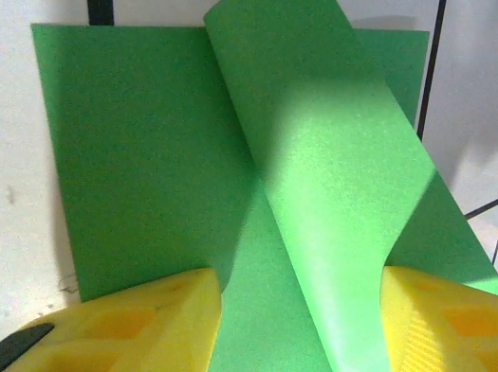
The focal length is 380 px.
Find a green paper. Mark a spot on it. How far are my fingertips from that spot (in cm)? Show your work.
Where the fingertips would meet: pixel (295, 283), depth ~ 9.4 cm
Green paper: pixel (346, 168), depth ~ 8.1 cm
Ahead = object depth - fingertip depth = 8.1 - 9.4 = -1.3 cm
Right of the fingertips ~ 1.1 cm
Down from the fingertips ~ -2.9 cm
Distance = sqrt(ahead**2 + right**2 + down**2) = sqrt((-1.3)**2 + 1.1**2 + (-2.9)**2) = 3.4 cm
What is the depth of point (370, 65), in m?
0.075
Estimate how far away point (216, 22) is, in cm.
7.2
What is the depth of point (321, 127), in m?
0.078
